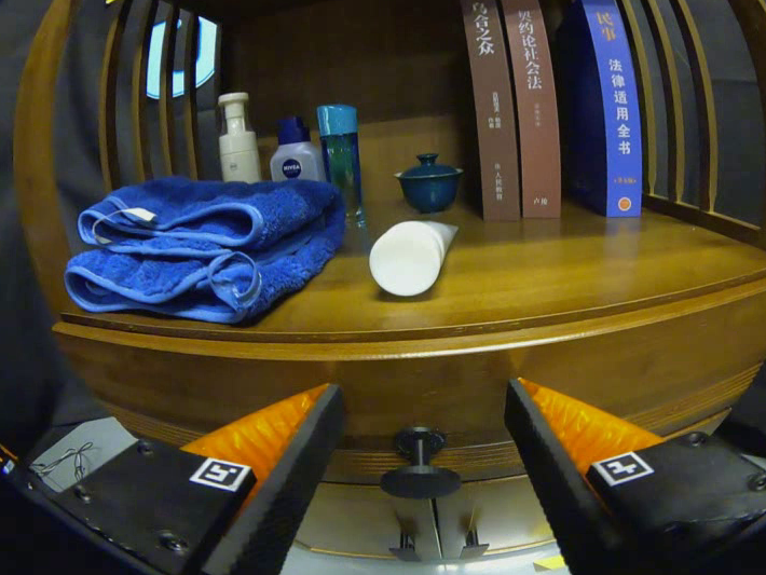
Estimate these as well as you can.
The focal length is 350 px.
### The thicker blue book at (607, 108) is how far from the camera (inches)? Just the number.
10.6

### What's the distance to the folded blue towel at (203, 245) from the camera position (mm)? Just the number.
165

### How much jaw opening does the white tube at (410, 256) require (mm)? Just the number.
36

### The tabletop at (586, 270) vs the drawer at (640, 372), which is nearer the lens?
drawer

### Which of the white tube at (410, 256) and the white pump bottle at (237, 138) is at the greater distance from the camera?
white pump bottle

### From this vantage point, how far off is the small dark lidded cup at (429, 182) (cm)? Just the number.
34.8

